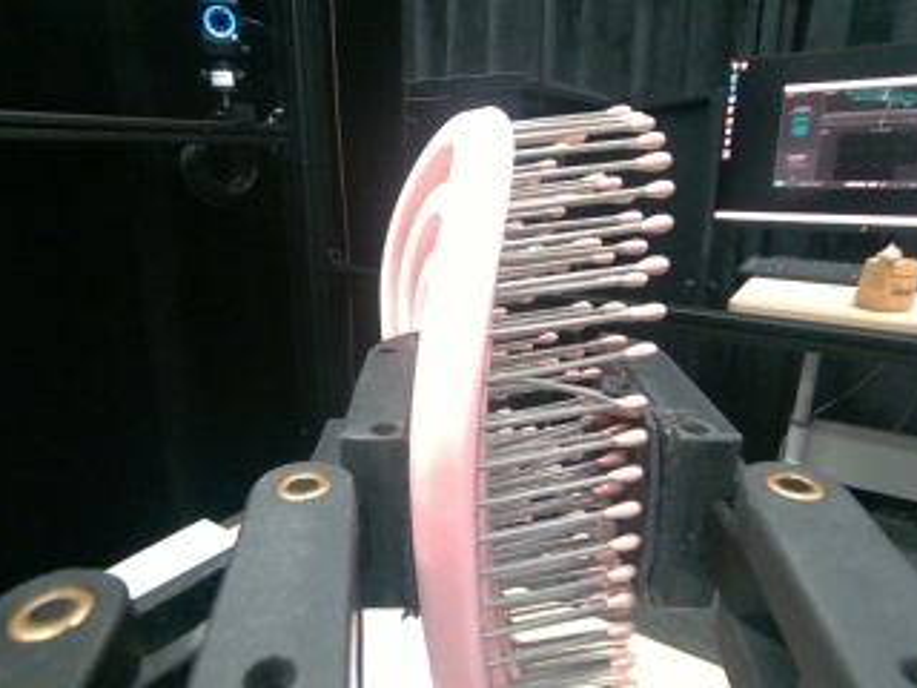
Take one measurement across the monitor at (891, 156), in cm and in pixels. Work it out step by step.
Actual size ≈ 35.2 cm
Endpoints: (891, 47), (891, 230)
Size in the image = 230 - 47 = 183 px
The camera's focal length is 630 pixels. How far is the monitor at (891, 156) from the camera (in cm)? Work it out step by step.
Distance from the camera = focal length × actual size / size in the image = 630 × 35.2 / 183 = 121.2 cm
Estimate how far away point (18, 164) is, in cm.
97.4
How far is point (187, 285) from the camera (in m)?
1.255
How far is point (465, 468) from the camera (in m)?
0.070
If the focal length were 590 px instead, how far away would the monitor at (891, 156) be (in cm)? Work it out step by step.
Distance from the camera = focal length × actual size / size in the image = 590 × 35.2 / 183 = 113.5 cm
